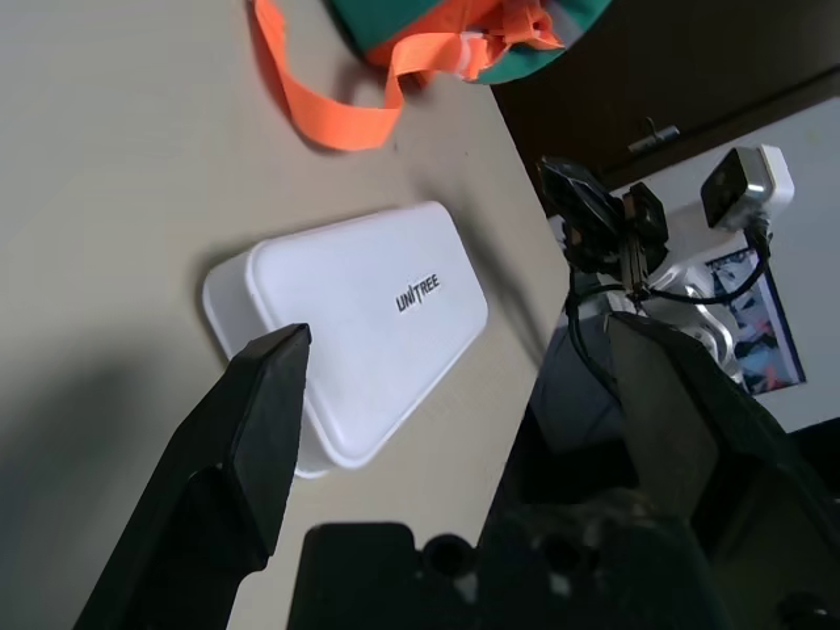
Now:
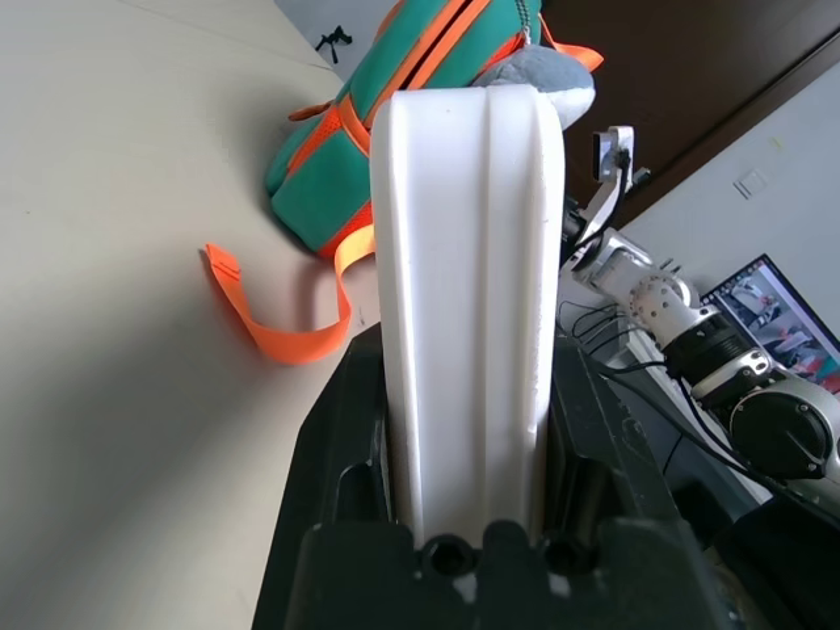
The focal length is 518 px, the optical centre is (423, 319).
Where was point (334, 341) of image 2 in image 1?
[372, 145]
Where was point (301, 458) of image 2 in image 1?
on the gripper
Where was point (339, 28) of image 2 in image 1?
out of view
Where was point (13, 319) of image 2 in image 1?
out of view
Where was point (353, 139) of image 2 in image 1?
out of view
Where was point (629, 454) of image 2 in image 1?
on the gripper
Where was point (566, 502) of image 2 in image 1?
on the gripper
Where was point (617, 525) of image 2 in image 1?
on the gripper
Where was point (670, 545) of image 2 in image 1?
on the gripper
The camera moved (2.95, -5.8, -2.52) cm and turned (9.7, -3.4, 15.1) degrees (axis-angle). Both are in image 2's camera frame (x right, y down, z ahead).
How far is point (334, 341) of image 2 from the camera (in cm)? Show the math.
Match in image 1: (372, 145)
Lens distortion: small
Without the rotation = (372, 145) rotated by (-9.7, 3.4, -15.1) degrees = (374, 252)
Parallax in y = 252 - 341 = -89 px
Pixels from centre = 252 - 319 = -67 px
Depth = (focal length · move down - pixels from centre · move ahead) / parallax = (518 · (-5.8) - (-67) · (-2.52)) / (-89) = (-3004.4 - 168.84) / (-89) = -3173.24 / (-89) = 35.7 cm
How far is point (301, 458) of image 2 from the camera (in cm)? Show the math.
Match in image 1: it moves with the camera, so can't triangulate
Estimated depth ≈ 7.8 cm
